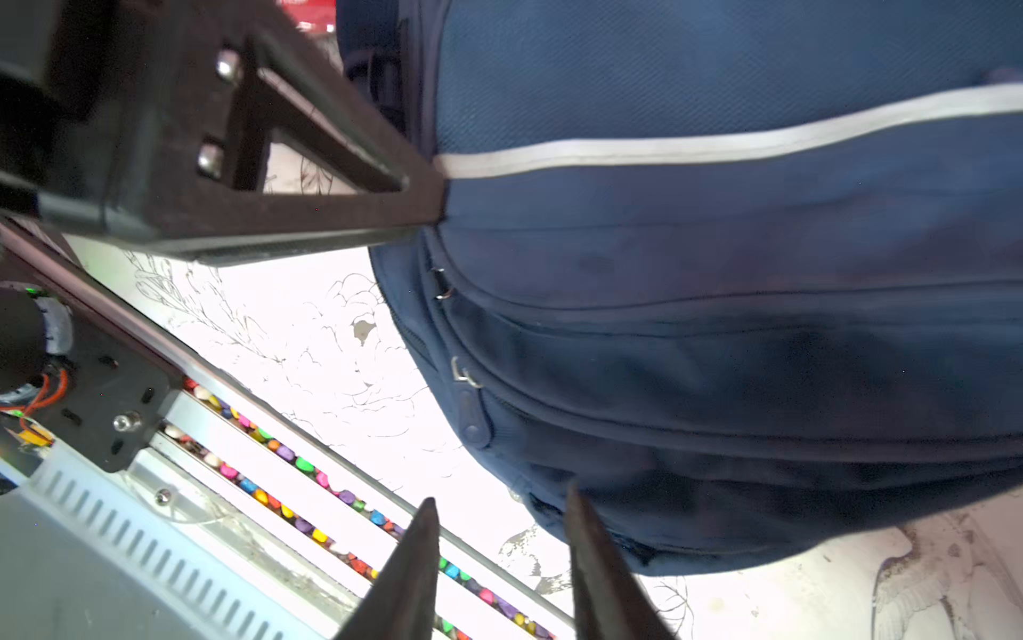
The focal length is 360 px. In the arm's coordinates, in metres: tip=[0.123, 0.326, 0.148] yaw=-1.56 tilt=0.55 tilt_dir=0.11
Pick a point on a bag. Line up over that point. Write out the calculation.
Bag: pixel (705, 301)
Where the gripper would land: (505, 458)
Offset right in the image ≈ 0.069 m
Offset up in the image ≈ 0.055 m
Image right, in the arm's axes = (cos(yaw), sin(yaw)) = (cos(-1.56), sin(-1.56)) = (0.011, -1.000)
Image up, in the arm's axes = (-sin(yaw), cos(yaw)) = (1.000, 0.011)
Move = offset right * image right + offset up * image up = 0.069 * (0.011, -1.000) + 0.055 * (1.000, 0.011) = (0.056, -0.068) m
New position = tip + move = (0.123, 0.326) + (0.056, -0.068) = (0.179, 0.258) m
Length of the move = sqrt(0.056^2 + (-0.068)^2) = 0.088 m
Lined up already (within 0.02 m)? 0.088 >= 0.02, so no
